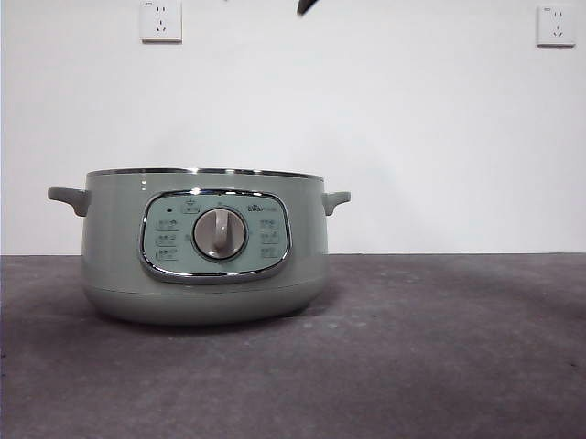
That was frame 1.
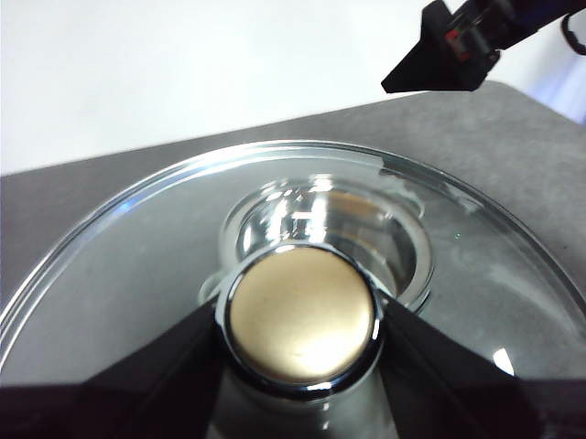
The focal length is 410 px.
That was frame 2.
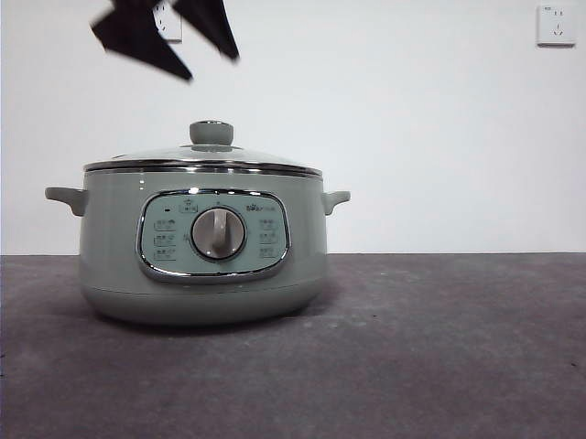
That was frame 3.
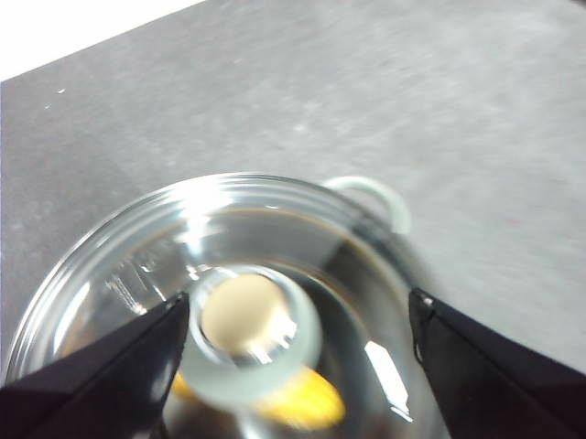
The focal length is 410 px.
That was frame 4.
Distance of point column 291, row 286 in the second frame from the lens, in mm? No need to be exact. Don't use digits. One hundred three millimetres
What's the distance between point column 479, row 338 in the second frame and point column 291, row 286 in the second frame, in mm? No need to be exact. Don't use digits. Five hundred six millimetres
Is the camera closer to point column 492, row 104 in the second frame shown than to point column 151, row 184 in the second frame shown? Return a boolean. False
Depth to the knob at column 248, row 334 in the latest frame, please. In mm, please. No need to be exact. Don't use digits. One hundred eighty-six millimetres
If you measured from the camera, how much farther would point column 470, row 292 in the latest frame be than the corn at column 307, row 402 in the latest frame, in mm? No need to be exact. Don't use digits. One hundred forty millimetres
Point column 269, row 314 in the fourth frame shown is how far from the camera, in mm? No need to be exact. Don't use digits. One hundred ninety millimetres
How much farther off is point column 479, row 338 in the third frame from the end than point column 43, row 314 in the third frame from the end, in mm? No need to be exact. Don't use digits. Three hundred thirty-two millimetres
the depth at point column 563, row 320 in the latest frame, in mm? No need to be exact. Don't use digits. Four hundred seven millimetres
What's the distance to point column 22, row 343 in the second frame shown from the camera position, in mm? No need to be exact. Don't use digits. One hundred eighty-nine millimetres
